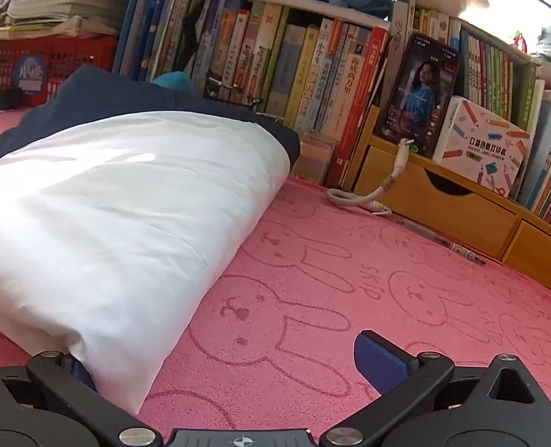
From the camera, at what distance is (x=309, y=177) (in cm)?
47.0

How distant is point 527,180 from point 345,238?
331 mm

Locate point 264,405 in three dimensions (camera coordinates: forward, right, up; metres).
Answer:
(0.153, -0.004, -0.087)

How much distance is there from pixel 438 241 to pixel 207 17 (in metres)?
0.43

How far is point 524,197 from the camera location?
433 millimetres

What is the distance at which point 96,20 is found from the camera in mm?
407

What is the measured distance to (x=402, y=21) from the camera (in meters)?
0.43

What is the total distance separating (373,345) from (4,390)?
10.9 centimetres

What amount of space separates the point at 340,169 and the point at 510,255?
27.6 centimetres

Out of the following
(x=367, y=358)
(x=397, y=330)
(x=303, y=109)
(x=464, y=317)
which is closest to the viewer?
(x=367, y=358)

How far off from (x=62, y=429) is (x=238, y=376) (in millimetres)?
125

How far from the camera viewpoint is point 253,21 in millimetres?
439

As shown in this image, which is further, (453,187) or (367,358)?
(453,187)

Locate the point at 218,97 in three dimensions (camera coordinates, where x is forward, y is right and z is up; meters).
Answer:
(0.477, -0.078, 0.181)

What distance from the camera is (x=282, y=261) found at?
0.28 m

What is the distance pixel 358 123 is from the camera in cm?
43.2

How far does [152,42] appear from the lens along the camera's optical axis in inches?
17.11

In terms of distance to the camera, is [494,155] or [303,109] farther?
[303,109]

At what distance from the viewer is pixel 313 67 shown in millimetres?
454

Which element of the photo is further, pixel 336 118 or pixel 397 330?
pixel 336 118

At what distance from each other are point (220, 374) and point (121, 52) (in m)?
0.47

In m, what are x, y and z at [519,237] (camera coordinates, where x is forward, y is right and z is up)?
(0.412, 0.345, -0.012)

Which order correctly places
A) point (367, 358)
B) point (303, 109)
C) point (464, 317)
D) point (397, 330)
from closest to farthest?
point (367, 358), point (397, 330), point (464, 317), point (303, 109)
